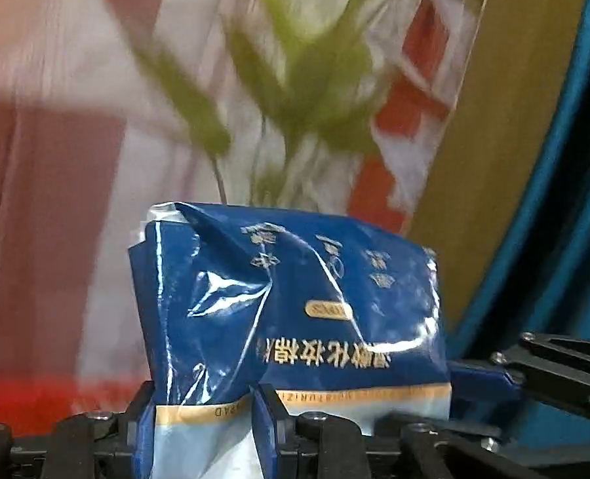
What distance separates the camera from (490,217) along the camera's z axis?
0.793m

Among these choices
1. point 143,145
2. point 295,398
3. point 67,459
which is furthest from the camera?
point 143,145

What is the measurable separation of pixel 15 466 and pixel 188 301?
0.254ft

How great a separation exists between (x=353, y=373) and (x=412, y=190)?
20.22 inches

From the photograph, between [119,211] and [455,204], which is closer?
[119,211]

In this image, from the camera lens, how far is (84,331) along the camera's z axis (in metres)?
0.522

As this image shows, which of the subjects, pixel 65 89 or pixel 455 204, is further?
pixel 455 204

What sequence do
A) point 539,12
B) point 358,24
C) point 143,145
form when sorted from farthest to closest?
point 539,12 → point 358,24 → point 143,145

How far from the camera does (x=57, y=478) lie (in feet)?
0.220

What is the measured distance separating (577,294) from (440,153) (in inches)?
11.66

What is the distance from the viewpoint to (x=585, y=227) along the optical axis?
684 millimetres

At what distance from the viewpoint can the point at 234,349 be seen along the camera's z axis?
0.485ft

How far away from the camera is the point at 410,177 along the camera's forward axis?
63.7 centimetres

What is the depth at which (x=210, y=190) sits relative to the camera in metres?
0.519

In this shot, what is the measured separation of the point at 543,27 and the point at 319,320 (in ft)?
2.541

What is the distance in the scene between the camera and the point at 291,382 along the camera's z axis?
0.510ft

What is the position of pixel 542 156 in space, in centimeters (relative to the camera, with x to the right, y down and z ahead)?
(41.9, -14.2, 73.7)

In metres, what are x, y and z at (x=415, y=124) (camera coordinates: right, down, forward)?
(0.158, -0.147, 0.605)

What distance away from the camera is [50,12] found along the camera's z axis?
369 mm

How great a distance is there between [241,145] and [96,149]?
15.3cm

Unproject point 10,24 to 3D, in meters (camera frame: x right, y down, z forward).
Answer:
(-0.244, -0.202, 0.355)

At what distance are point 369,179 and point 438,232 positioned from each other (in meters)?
0.198

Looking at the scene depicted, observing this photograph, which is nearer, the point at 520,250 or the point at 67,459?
the point at 67,459
